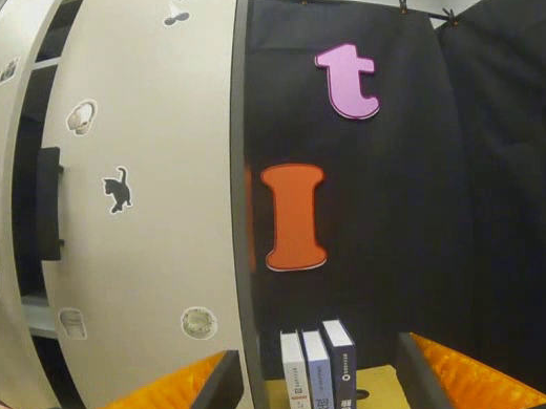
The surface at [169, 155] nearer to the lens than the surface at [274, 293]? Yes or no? Yes
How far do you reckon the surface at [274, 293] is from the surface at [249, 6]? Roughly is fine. 753 mm
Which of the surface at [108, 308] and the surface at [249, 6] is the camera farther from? The surface at [249, 6]
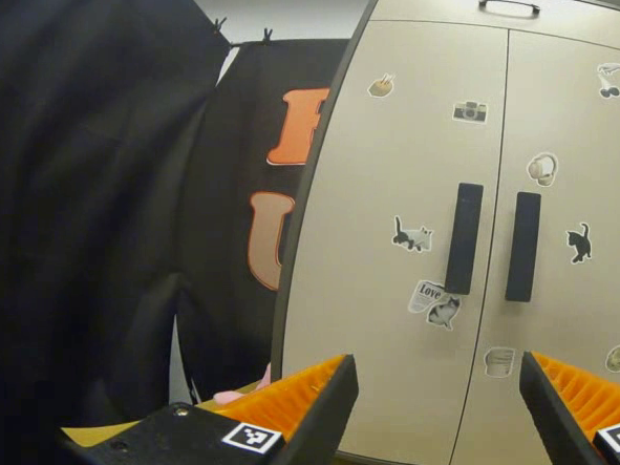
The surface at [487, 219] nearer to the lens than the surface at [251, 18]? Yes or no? Yes
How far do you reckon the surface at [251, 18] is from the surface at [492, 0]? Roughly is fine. 1808 mm
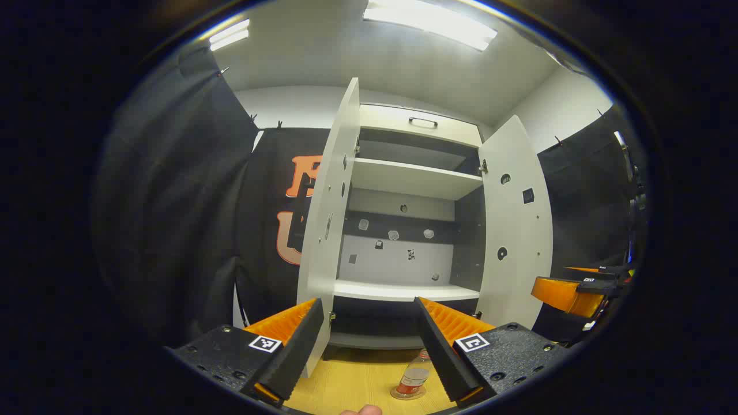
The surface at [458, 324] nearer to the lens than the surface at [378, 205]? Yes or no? Yes
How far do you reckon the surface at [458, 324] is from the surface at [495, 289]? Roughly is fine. 484 mm
